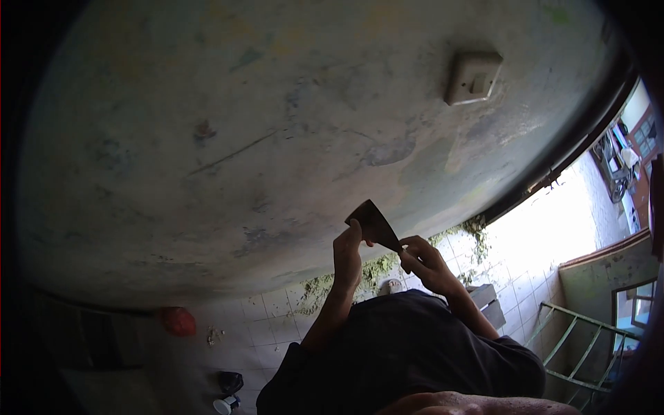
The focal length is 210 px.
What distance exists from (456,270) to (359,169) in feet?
4.733

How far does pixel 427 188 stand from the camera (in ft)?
1.660

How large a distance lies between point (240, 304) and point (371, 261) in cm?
114.6

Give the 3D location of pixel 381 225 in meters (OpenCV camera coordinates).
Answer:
(0.073, 0.032, 0.380)

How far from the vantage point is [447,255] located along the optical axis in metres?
1.437

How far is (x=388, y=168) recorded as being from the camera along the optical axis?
14.19 inches

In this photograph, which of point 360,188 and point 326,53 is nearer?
point 326,53

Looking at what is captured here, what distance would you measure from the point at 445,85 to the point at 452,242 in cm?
150.4

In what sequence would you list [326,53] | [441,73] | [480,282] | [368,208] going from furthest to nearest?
[480,282]
[368,208]
[441,73]
[326,53]

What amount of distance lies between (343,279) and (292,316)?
4.217 ft

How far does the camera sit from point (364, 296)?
141.9 cm

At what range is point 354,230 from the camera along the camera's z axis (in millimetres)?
398

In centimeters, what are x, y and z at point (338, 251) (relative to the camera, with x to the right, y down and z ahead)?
(-0.5, 8.3, 40.1)

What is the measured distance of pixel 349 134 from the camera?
0.249m

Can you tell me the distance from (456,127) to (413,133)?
3.30 inches

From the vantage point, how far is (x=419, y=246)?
377 millimetres

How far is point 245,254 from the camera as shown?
1.817 feet

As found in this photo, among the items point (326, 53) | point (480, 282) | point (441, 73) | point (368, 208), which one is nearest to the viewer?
point (326, 53)

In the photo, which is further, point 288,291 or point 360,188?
point 288,291

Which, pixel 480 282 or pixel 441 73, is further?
pixel 480 282

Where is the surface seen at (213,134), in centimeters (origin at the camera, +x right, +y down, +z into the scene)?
(-12.6, -7.2, 17.3)

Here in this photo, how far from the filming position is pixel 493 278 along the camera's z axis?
4.254 ft

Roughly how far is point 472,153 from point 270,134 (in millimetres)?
414
